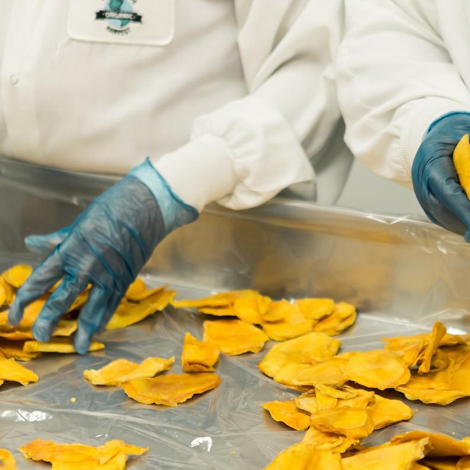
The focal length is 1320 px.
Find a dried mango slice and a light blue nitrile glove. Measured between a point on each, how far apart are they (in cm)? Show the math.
Dried mango slice: at (83, 459), depth ~ 103.9 cm
Light blue nitrile glove: at (101, 252), depth ~ 132.5 cm
Offset in the image plane ~ 18.2 cm
Depth offset = 132.5 - 103.9 = 28.6 cm
Straight-line distance = sqrt(offset in the image plane**2 + depth offset**2) = sqrt(18.2**2 + 28.6**2) = 33.9 cm
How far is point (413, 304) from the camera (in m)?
1.359
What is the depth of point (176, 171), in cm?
139.1
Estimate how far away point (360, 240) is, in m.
1.364
